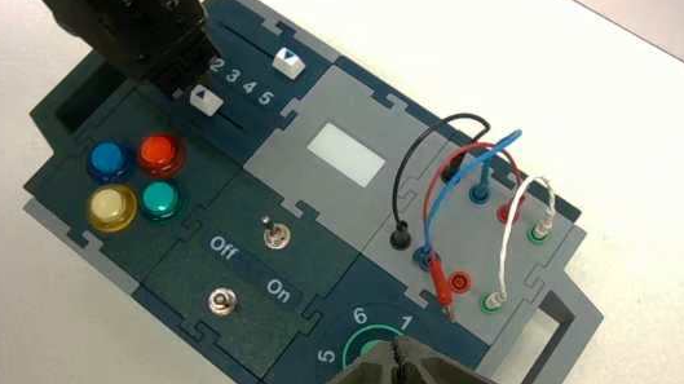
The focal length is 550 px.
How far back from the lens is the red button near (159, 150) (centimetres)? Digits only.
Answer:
35.8
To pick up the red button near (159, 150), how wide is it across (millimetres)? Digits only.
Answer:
28
